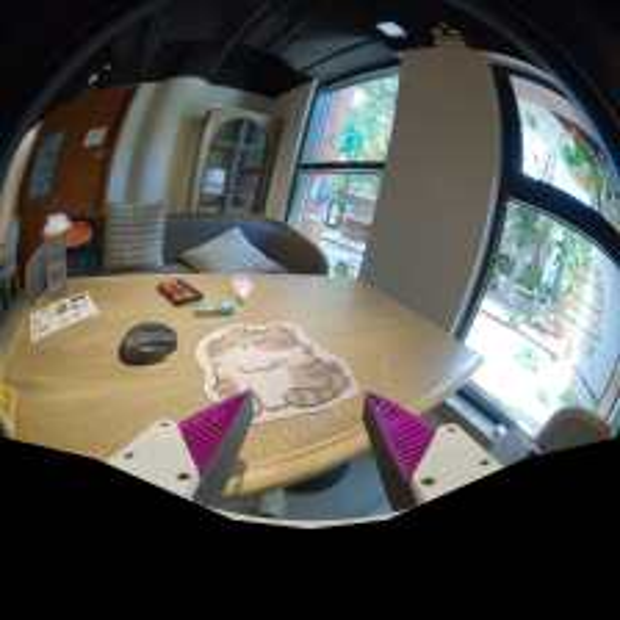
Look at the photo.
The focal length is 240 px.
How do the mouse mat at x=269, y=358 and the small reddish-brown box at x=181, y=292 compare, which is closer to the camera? the mouse mat
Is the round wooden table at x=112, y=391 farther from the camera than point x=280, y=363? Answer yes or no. no
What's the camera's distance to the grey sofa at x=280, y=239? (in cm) roughly 166.7 cm
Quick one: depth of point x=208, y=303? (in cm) roughly 55.2 cm
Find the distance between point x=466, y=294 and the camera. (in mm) roughly 976 mm
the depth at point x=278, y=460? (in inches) roughly 9.3 in
